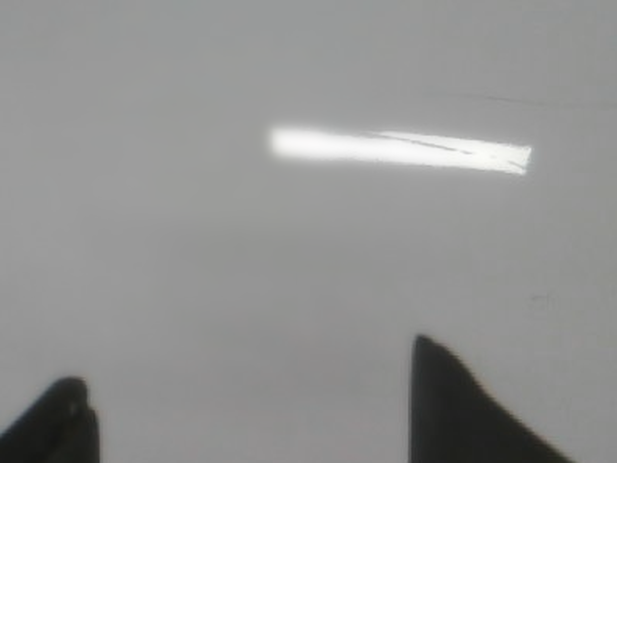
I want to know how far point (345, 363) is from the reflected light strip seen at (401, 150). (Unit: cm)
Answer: Approx. 11.3 cm.
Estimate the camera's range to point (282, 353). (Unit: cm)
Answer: Approx. 40.2 cm.
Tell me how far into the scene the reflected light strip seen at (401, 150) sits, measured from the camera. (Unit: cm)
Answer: Approx. 39.6 cm.
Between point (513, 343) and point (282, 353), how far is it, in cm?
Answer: Approx. 11.6 cm.
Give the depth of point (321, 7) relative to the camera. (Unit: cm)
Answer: Approx. 39.3 cm.
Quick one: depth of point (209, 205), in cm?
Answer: Approx. 40.1 cm.
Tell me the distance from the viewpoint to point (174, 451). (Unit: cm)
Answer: Approx. 40.9 cm.
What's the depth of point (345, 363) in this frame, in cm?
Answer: Approx. 40.1 cm.
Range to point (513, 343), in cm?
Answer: Approx. 39.7 cm.
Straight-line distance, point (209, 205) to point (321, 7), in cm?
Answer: Approx. 11.7 cm.
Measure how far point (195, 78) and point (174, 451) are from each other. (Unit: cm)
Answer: Approx. 19.8 cm.
